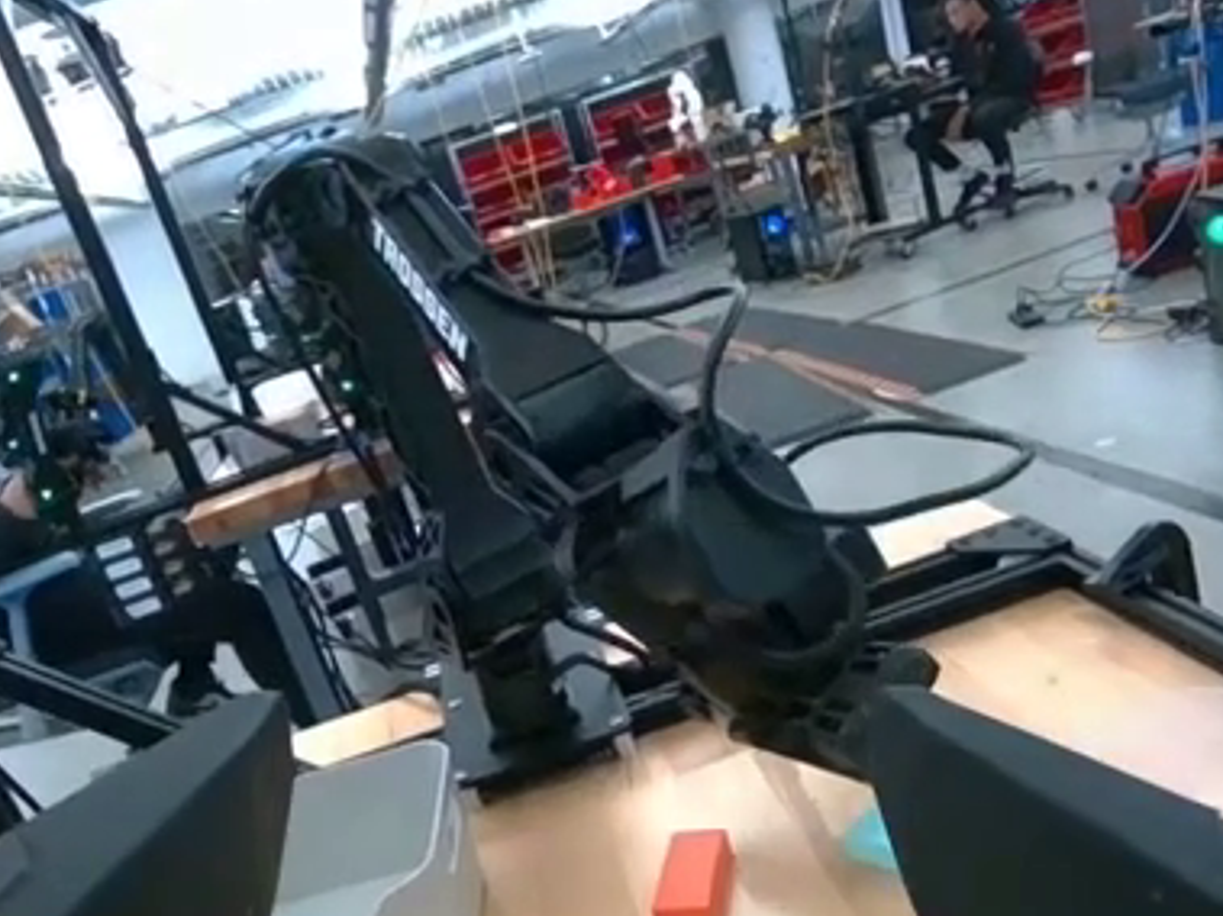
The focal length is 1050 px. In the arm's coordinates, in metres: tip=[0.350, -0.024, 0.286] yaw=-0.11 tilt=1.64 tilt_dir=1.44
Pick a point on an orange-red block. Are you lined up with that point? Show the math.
Orange-red block: at (692, 895)
Where the gripper would land, going straight down: below the image
Offset right in the image ≈ -0.006 m
Offset up in the image ≈ 0.344 m
Image right, in the arm's axes = (cos(yaw), sin(yaw)) = (cos(-0.11), sin(-0.11)) = (0.994, -0.110)
Image up, in the arm's axes = (-sin(yaw), cos(yaw)) = (0.110, 0.994)
Move = offset right × image right + offset up × image up = -0.006 × (0.994, -0.110) + 0.344 × (0.110, 0.994) = (0.032, 0.343) m
New position = tip + move = (0.350, -0.024) + (0.032, 0.343) = (0.382, 0.319) m
Distance to move = √(0.032² + 0.343²) = 0.344 m
Lined up (within 0.02 m)? 0.344 ≥ 0.02, so no
